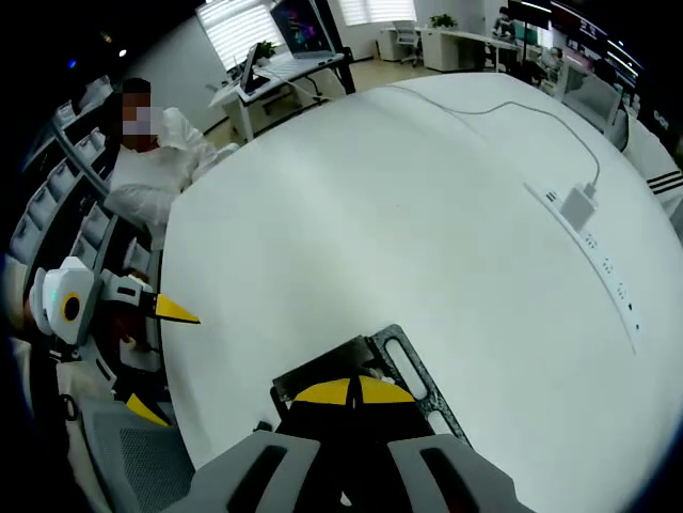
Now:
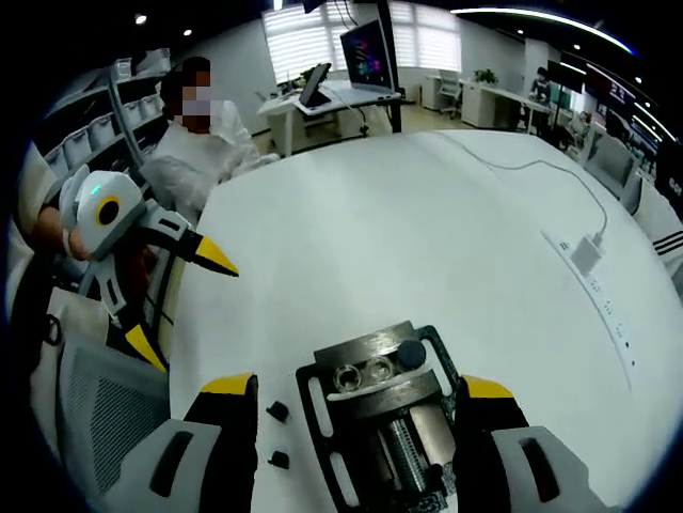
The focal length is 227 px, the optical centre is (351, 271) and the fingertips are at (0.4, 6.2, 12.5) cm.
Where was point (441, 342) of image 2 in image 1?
[407, 340]
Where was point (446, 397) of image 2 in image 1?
[420, 400]
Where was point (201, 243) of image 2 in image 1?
[157, 301]
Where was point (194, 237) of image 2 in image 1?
[150, 297]
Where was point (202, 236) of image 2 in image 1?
[157, 292]
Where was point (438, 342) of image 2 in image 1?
[403, 341]
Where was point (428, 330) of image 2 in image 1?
[394, 329]
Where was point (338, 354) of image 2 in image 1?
[296, 378]
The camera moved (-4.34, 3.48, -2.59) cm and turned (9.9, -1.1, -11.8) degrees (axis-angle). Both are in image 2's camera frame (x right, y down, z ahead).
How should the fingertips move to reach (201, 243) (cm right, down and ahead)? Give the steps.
Match in image 1: (157, 301)
Lens distortion: too large to triangulate
Estimated depth ≈ 17.6 cm
Right of the camera ≈ -14.0 cm
Down from the camera ≈ -2.6 cm
From the fingertips = (right, down, depth) - fingertips = (-14.0, -2.6, 17.6) - (0.4, 6.2, 12.5) = (-14.4, -8.8, 5.1) cm
Between the fingers? no
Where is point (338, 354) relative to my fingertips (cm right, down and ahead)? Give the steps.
Match in image 1: (296, 378)
Lens distortion: too large to triangulate
Estimated depth ≈ 16.0 cm
Right of the camera ≈ -1.0 cm
Down from the camera ≈ 6.2 cm
From the fingertips = (right, down, depth) - fingertips = (-1.0, 6.2, 16.0) - (0.4, 6.2, 12.5) = (-1.4, 0.0, 3.5) cm
Between the fingers? no
